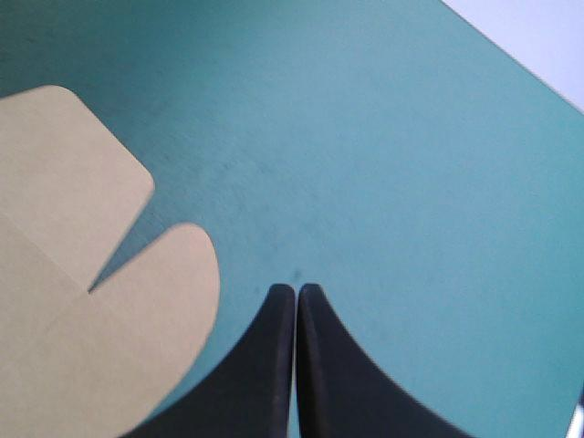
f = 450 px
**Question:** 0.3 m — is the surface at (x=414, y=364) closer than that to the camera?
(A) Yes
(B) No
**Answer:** B

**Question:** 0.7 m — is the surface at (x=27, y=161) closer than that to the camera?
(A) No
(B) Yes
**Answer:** B

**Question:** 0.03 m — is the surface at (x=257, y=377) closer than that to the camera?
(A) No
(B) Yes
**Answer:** A

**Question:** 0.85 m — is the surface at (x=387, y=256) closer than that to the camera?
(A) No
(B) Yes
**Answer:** B

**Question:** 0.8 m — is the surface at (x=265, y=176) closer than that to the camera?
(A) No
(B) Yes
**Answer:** B

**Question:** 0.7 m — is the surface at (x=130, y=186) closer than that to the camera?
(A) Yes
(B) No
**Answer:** A

